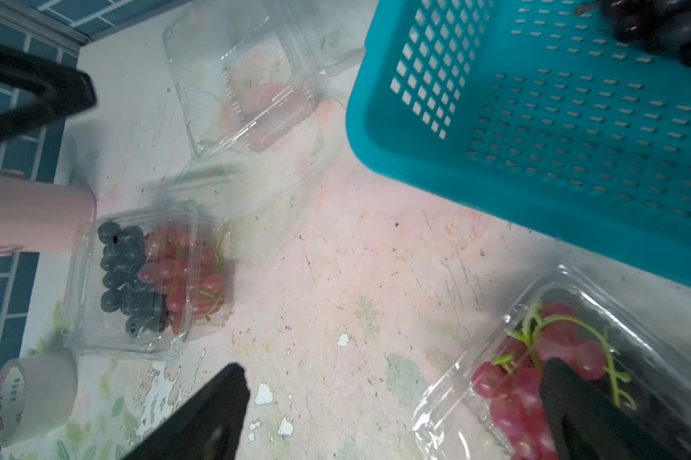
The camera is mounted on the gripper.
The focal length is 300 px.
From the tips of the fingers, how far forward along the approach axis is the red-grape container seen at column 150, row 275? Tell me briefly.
About 16.6 centimeters.

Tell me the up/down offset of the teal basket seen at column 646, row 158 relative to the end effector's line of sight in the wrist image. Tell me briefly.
1.9 centimeters up in the tool frame.

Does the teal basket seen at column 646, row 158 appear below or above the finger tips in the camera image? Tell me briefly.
In the camera image, the teal basket seen at column 646, row 158 is above the finger tips.

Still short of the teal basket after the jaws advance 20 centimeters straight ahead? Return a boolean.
false

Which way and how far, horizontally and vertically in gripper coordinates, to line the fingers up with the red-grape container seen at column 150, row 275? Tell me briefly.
Move the gripper 22.8 centimeters left and 10.5 centimeters down.

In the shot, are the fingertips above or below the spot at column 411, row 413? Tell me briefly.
In the shot, the fingertips are above the spot at column 411, row 413.

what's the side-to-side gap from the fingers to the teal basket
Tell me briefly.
Should be 17.6 centimeters right.

